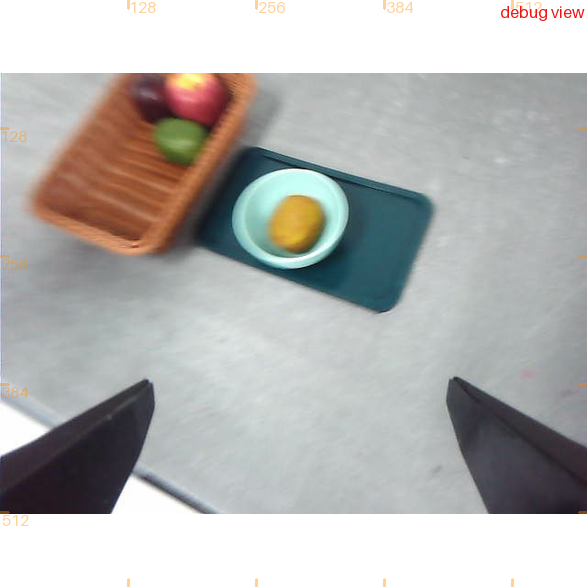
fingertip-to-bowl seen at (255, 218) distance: 38.1 centimetres.
